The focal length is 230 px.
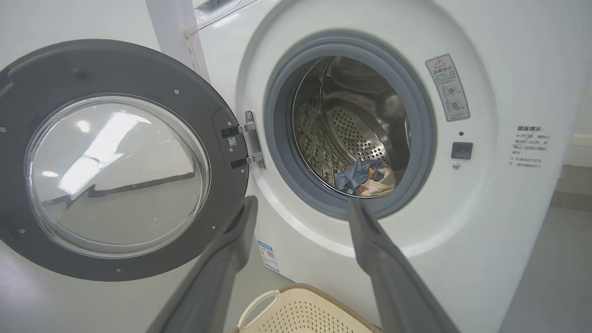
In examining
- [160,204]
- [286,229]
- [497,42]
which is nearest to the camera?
[497,42]

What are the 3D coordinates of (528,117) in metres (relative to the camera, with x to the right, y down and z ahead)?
(0.245, -0.050, 0.227)

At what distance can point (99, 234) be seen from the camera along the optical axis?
1.291 ft

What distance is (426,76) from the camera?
0.285 meters

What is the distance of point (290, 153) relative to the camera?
1.782ft

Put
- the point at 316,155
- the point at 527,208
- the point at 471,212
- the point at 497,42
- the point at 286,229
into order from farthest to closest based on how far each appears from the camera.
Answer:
the point at 316,155 > the point at 286,229 > the point at 471,212 > the point at 527,208 > the point at 497,42

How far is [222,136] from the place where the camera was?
1.580 feet

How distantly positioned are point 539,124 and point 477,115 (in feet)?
0.191

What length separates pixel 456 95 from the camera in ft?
0.898

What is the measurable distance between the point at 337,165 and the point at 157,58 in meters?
0.571

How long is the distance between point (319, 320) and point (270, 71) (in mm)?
550

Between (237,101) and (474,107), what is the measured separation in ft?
1.392

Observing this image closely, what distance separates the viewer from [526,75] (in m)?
0.216

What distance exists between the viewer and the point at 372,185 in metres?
0.511

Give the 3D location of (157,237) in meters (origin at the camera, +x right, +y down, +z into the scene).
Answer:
(-0.283, 0.150, 0.464)

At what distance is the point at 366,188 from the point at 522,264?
0.287 m

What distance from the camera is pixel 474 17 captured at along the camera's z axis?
222 mm

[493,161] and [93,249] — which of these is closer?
[493,161]

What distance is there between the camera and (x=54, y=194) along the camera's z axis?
0.344 metres

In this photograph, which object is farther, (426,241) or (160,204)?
(160,204)

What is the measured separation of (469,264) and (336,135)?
0.536 m

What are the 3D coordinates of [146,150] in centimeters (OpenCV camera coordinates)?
(-26.2, -2.6, 39.8)

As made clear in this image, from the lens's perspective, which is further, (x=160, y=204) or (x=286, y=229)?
(x=286, y=229)
